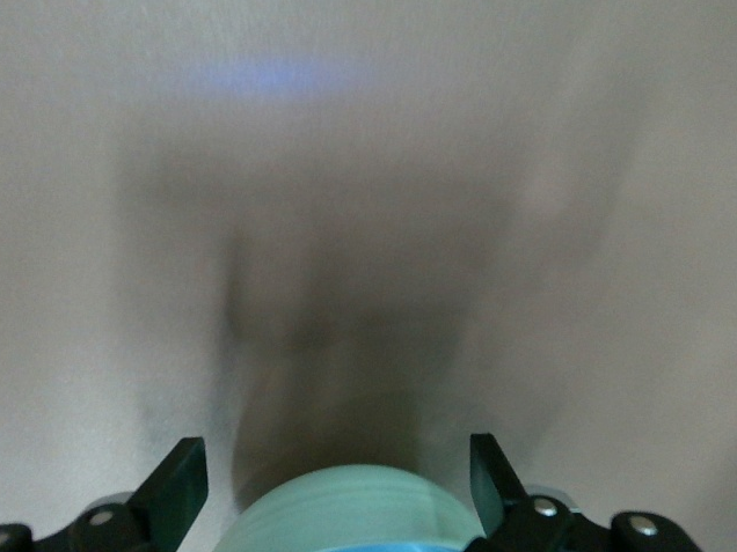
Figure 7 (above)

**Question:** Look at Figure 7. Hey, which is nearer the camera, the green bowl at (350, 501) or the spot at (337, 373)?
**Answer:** the green bowl at (350, 501)

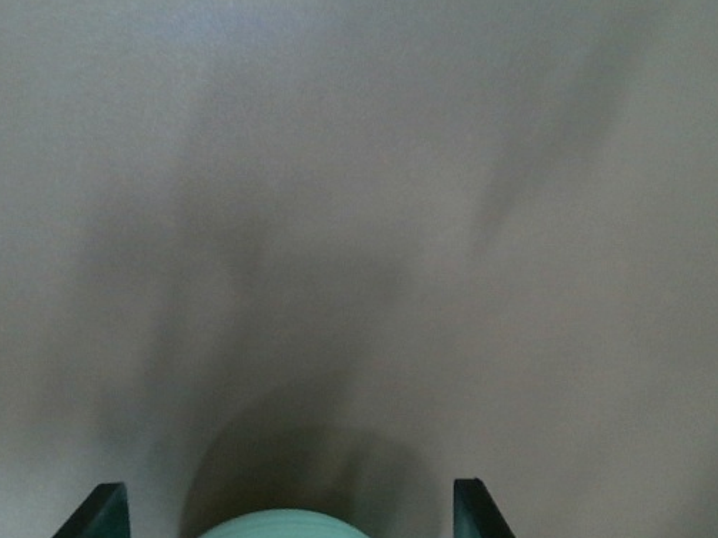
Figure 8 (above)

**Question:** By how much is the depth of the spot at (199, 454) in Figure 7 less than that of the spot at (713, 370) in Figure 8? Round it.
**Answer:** 15 cm

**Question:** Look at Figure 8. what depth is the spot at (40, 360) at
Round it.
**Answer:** about 22 cm

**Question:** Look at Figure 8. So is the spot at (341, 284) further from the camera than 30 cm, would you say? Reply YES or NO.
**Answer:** NO

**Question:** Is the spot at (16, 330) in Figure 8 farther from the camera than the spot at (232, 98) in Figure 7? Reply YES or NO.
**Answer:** YES

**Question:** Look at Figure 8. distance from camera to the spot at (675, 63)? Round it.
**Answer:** about 24 cm

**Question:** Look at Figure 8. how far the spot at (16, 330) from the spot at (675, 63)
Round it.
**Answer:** about 29 cm

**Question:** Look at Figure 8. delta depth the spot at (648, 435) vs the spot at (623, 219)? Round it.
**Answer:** about 5 cm

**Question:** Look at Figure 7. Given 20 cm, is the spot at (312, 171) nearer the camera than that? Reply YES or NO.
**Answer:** YES

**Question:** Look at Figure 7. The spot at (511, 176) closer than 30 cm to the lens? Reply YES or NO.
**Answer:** YES

